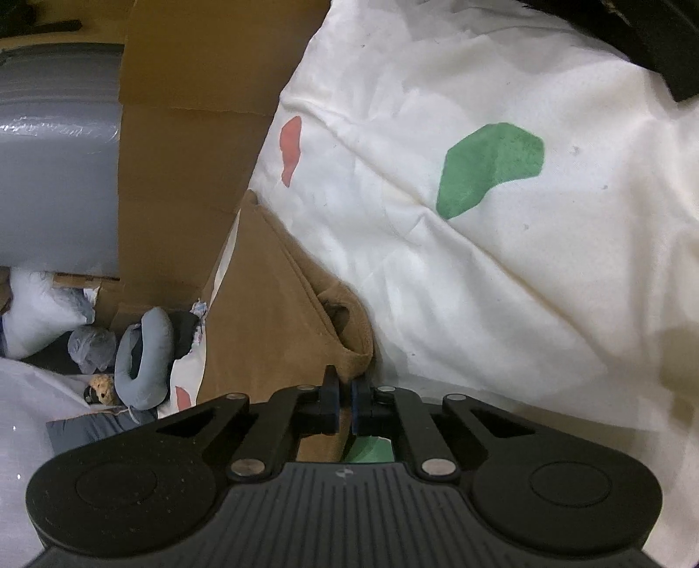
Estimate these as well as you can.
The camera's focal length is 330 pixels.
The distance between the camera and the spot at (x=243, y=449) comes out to 61 mm.
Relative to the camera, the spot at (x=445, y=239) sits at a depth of 119 mm.
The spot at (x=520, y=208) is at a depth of 87 mm.
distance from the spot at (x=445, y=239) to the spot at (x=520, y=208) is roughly 36 mm
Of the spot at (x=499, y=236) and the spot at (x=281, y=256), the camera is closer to the spot at (x=499, y=236).
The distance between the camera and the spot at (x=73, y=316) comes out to 614 mm.
